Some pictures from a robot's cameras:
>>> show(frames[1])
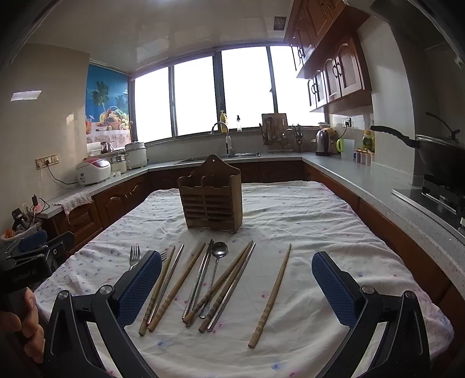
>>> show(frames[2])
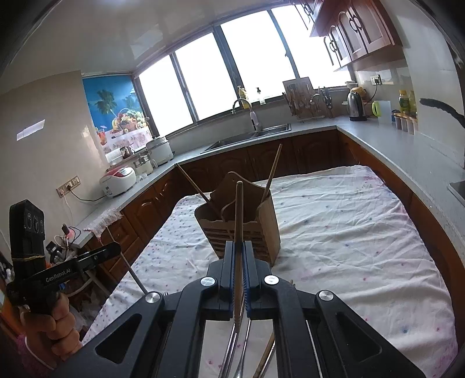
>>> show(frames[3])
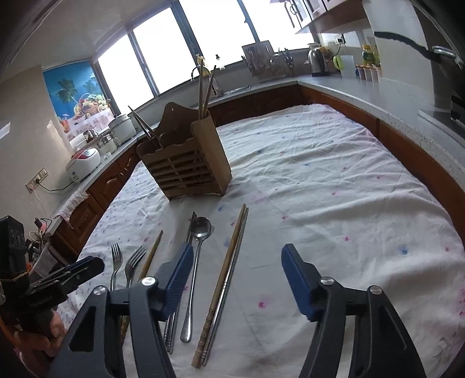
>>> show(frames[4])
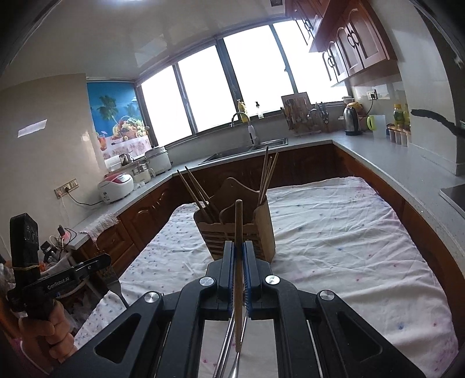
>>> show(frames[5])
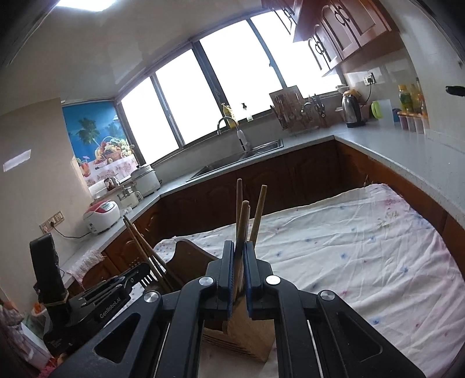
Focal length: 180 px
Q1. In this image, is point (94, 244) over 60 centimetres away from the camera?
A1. yes

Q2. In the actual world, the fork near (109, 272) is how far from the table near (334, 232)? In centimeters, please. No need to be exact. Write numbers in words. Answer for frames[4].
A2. forty-five centimetres

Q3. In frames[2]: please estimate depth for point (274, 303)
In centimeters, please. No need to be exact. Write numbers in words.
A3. seven centimetres

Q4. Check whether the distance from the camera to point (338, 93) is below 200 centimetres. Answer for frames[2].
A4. yes

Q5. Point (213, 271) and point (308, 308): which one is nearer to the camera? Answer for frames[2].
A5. point (308, 308)

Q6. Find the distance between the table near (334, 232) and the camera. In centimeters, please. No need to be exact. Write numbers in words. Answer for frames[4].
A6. thirty-eight centimetres

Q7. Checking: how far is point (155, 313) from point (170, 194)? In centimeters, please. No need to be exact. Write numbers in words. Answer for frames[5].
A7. one hundred forty-four centimetres

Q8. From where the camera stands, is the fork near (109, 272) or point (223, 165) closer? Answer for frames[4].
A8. the fork near (109, 272)

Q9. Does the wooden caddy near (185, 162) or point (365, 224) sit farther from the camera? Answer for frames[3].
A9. the wooden caddy near (185, 162)

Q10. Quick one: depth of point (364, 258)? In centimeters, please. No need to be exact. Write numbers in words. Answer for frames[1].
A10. twenty-six centimetres

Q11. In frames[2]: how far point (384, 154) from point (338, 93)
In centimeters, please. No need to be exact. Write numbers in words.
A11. one hundred twenty-five centimetres

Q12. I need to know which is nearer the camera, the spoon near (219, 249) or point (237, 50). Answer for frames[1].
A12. the spoon near (219, 249)

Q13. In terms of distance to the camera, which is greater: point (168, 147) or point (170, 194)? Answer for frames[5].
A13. point (168, 147)

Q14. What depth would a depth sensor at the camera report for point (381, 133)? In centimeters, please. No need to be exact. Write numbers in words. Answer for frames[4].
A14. eighty-four centimetres

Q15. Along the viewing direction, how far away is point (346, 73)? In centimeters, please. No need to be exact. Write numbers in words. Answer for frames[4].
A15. ninety-one centimetres

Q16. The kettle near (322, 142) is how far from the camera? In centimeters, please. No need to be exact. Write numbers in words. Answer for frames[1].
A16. one hundred thirty-four centimetres

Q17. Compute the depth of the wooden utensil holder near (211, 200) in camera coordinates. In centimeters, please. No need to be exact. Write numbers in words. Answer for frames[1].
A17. forty-two centimetres

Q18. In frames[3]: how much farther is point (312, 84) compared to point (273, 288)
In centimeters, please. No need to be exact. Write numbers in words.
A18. fifty-six centimetres

